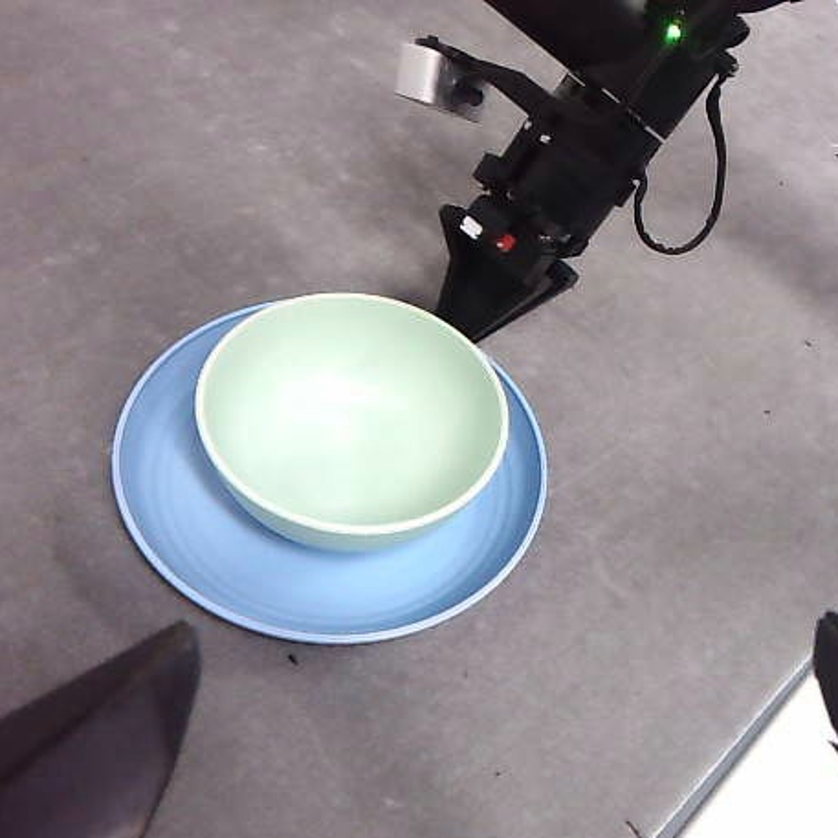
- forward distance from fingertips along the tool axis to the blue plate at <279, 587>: 21.8 centimetres
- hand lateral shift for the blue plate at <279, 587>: left: 10.3 centimetres
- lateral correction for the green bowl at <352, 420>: left
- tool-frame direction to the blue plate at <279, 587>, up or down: down
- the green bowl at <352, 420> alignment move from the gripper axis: left: 8.3 centimetres, then down: 7.0 centimetres
